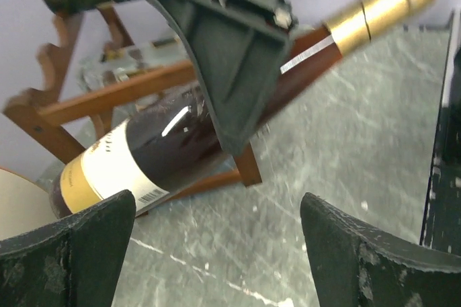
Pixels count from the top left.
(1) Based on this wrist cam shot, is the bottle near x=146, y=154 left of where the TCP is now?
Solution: Yes.
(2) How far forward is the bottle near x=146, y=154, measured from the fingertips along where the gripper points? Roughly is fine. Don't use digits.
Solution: Six centimetres.
